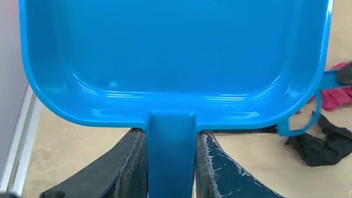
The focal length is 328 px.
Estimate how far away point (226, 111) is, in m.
0.138
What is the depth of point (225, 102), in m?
0.144
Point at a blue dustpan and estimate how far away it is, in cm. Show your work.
Location: (175, 3)
Endpoints: (22, 56), (325, 56)
Apparent span = 325 − 22 = 303 px
Real span ≈ 11.5 cm
Depth = focal length × real span / apparent span = 328 × 11.5 / 303 = 12.4 cm
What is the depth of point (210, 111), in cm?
13.8
